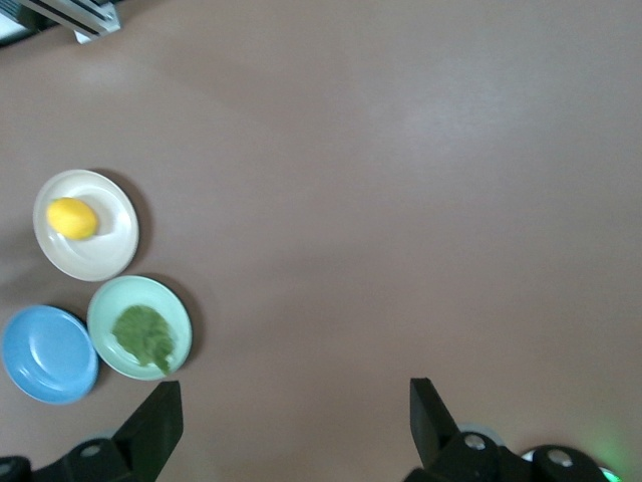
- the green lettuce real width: 11.5 centimetres
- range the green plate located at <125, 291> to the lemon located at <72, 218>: 16.0 centimetres
